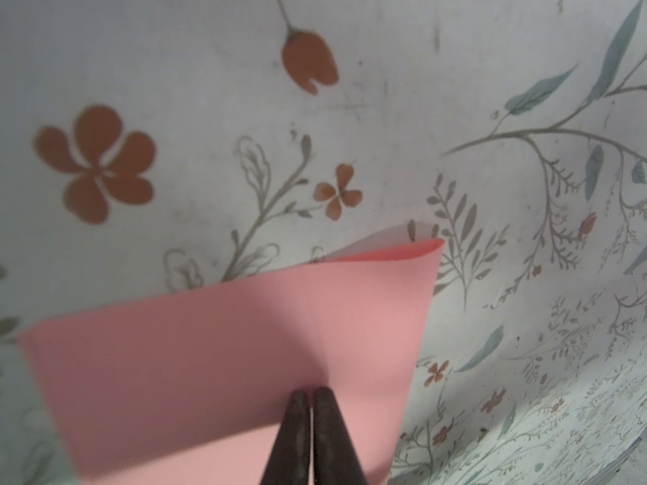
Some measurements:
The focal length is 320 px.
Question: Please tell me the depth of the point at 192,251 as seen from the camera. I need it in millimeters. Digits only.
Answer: 63

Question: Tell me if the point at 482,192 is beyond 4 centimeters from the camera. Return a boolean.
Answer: true

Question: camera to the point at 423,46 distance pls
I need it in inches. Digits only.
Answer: 2.6

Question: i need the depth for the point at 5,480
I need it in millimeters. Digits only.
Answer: 65

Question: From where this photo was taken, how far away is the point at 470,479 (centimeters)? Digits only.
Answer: 21.4

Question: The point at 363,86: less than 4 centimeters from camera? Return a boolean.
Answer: false

